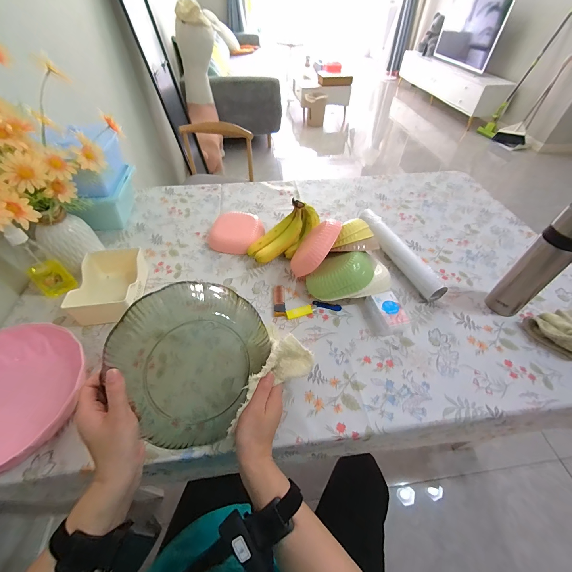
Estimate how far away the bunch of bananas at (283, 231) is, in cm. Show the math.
Opposite edges: (311, 205), (259, 263)
Actual size ≈ 18.6 cm
Size in the image = sqrt((311 - 259)^2 + (263 - 205)^2) = 78 px
Focal length ≈ 270 px
Distance = focal length * actual size / size in the image = 270 * 18.6 / 78 = 64.4 cm
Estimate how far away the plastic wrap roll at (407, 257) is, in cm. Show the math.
Opposite edges: (364, 209), (440, 298)
Actual size ≈ 28.6 cm
Size in the image = sqrt((440 - 364)^2 + (298 - 209)^2) = 117 px
Distance = focal length * actual size / size in the image = 270 * 28.6 / 117 = 66.0 cm
